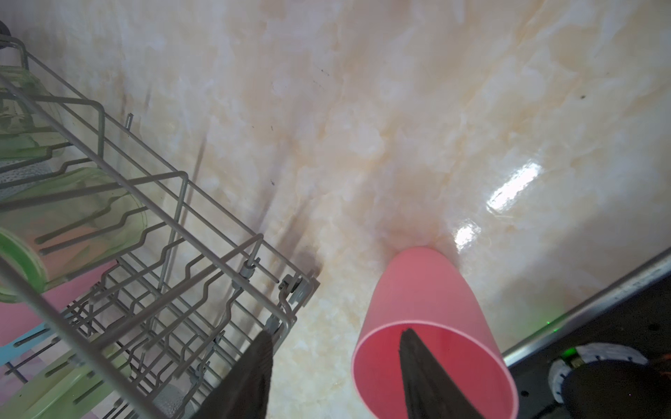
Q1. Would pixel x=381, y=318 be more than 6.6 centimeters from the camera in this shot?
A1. Yes

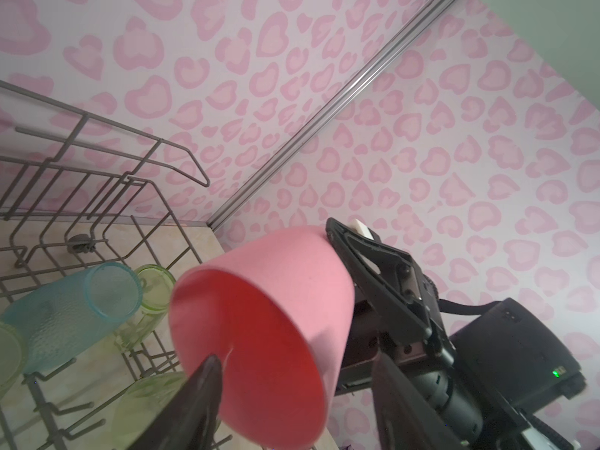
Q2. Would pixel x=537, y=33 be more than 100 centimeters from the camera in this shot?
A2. No

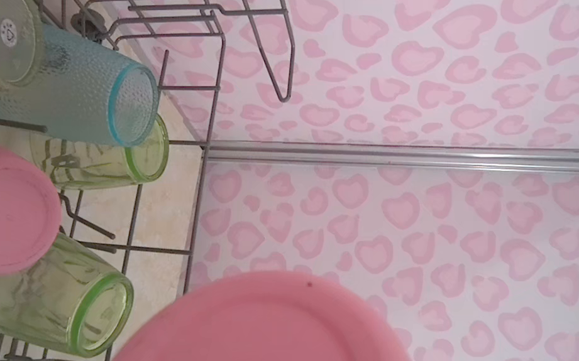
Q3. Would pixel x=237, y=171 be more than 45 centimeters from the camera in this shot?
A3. Yes

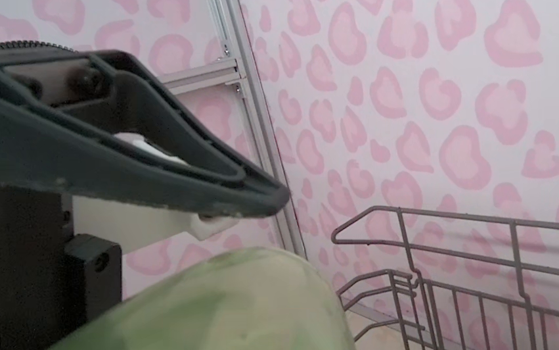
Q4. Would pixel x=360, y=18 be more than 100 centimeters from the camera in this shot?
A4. No

